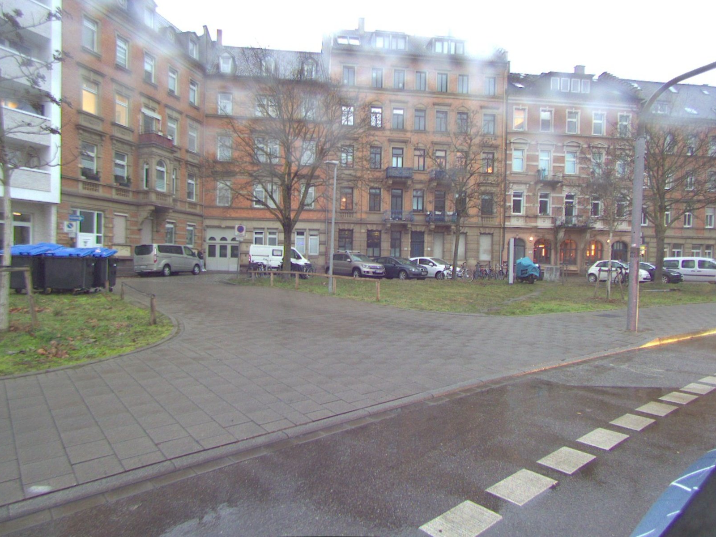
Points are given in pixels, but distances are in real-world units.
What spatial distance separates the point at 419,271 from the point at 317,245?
14634mm

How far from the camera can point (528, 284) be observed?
2376cm

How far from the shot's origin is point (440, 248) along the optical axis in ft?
131

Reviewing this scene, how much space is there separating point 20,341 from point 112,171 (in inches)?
953

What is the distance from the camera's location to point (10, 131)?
261 inches

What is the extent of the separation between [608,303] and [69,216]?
82.4 ft

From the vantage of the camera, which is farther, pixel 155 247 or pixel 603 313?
pixel 155 247

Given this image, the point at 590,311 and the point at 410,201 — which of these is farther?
the point at 410,201

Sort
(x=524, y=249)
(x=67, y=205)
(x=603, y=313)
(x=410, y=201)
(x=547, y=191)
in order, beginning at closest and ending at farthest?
(x=603, y=313) → (x=67, y=205) → (x=410, y=201) → (x=524, y=249) → (x=547, y=191)

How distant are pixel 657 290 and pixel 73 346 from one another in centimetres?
2436

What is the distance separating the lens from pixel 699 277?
101ft

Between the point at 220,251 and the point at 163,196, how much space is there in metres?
7.79

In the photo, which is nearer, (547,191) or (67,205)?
(67,205)

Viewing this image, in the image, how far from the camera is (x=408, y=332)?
8.54m

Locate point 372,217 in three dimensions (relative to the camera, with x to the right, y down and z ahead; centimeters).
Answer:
(119, -427, 3852)

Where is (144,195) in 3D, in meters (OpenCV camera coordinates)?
(-14.37, -4.73, 29.04)

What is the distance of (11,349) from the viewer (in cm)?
595

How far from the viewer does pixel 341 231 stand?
4170 cm

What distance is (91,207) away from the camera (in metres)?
25.7

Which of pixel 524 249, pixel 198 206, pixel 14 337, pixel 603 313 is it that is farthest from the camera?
pixel 524 249

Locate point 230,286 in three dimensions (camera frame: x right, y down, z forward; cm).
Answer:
(-546, 74, 1864)

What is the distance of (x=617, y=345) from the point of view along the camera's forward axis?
873cm

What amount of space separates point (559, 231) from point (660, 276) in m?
15.9
